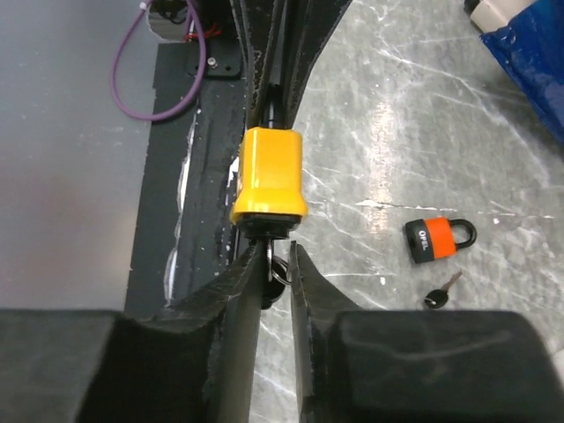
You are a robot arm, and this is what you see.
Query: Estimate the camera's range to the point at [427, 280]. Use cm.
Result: 37.6 centimeters
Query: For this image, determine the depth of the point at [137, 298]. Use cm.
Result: 39.5 centimeters
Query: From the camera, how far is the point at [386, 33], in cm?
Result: 43.6 centimeters
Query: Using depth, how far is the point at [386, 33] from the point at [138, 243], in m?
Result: 0.401 meters
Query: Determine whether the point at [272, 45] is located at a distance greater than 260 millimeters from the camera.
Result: nope
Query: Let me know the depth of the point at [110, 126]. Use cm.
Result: 43.9 centimeters
